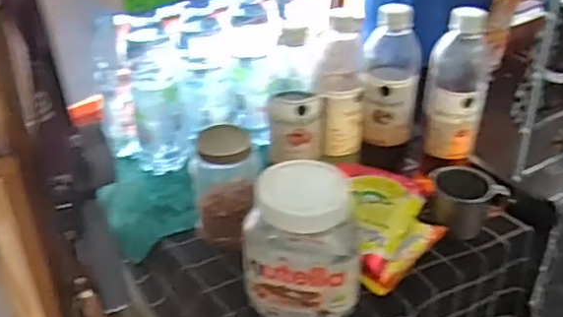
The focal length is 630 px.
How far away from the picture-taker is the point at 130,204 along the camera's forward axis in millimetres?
784

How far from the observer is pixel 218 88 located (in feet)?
2.711

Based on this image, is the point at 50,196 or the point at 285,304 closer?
the point at 50,196

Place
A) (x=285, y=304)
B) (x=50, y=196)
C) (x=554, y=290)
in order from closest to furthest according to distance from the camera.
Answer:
(x=50, y=196), (x=285, y=304), (x=554, y=290)

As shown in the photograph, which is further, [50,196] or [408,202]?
[408,202]

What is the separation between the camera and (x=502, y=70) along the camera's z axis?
1.911 metres

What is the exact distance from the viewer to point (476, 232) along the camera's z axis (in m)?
0.745

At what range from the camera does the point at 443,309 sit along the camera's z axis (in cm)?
70.1

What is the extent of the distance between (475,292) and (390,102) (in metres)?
0.243

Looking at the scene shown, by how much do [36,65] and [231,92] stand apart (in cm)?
39.5

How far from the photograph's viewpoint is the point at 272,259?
23.10 inches

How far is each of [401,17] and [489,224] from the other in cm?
26.8

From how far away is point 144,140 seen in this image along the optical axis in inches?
32.43

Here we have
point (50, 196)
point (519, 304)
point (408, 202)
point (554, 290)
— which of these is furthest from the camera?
point (554, 290)

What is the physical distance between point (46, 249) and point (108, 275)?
63 millimetres

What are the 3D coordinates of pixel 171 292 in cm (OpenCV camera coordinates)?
(-12.2, 15.0, 69.8)

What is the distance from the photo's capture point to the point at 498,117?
198.9 centimetres

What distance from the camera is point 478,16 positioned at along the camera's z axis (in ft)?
2.339

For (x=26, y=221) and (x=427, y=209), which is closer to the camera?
(x=26, y=221)

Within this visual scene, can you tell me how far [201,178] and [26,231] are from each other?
0.199 m

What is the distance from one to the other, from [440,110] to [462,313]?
0.240m

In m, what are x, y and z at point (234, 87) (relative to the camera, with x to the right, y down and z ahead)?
(-0.063, -0.097, 0.847)

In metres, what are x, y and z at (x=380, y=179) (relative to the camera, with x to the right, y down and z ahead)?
(0.121, 0.026, 0.774)
